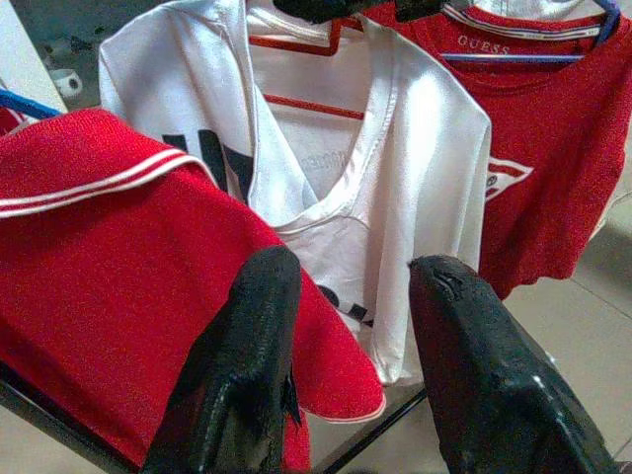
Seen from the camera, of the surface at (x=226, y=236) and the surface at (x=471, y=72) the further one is the surface at (x=471, y=72).
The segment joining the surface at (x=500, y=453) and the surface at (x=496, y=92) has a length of 394 mm.
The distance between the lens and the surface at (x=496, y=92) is 386 mm.
